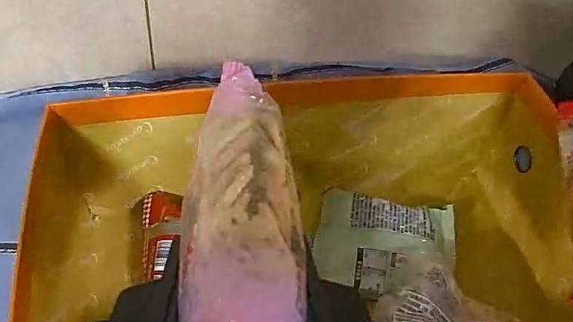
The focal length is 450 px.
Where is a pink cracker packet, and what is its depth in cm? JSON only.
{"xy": [239, 242], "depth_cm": 9.8}
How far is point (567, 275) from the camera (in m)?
0.238
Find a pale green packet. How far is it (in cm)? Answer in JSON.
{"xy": [380, 234], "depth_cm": 29.7}
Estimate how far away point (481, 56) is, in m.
0.392
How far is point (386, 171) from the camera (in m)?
0.335
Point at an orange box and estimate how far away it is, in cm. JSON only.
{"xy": [390, 83], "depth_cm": 27.3}
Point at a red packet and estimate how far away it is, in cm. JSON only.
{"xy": [158, 234], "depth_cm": 30.3}
